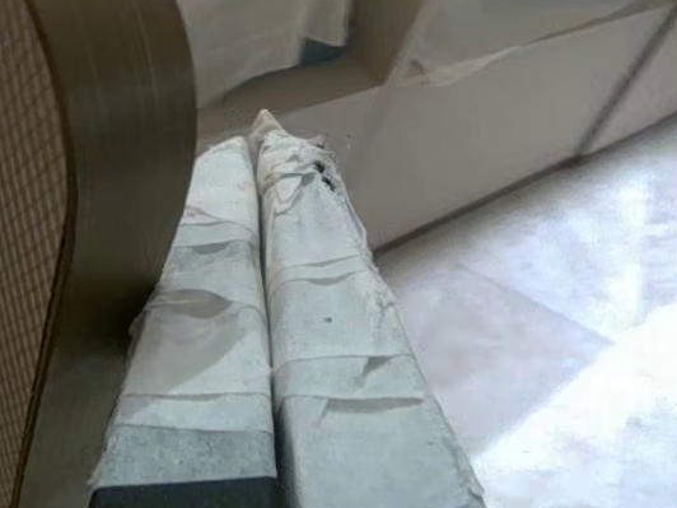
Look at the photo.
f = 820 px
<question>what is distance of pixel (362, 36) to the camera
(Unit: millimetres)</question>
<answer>about 1084mm</answer>
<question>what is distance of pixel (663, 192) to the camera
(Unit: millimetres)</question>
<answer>about 2194mm</answer>
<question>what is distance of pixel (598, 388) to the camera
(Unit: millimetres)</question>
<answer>about 1622mm</answer>
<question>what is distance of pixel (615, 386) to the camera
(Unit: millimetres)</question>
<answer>about 1644mm</answer>
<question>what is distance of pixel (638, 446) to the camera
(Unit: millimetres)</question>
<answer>about 1549mm</answer>
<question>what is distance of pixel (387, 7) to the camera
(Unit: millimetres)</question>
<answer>about 1050mm</answer>
